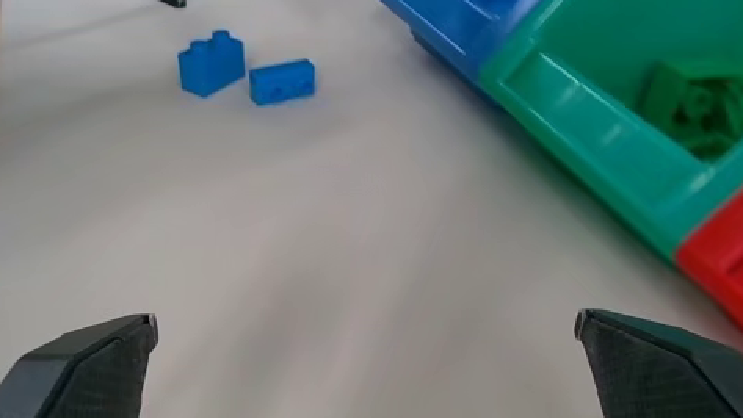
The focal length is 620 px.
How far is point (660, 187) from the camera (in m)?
0.201
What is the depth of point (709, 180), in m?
0.190
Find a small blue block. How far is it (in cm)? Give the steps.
Location: (212, 63)
Opposite edges: (181, 78), (244, 47)
Size in the image = √((244 - 181)² + (78 - 47)²) = 70 px
Physical size ≈ 3.4 cm
Distance from the camera = focal length · physical size / size in the image = 620 · 3.4 / 70 = 30.1 cm
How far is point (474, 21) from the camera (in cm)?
27.6
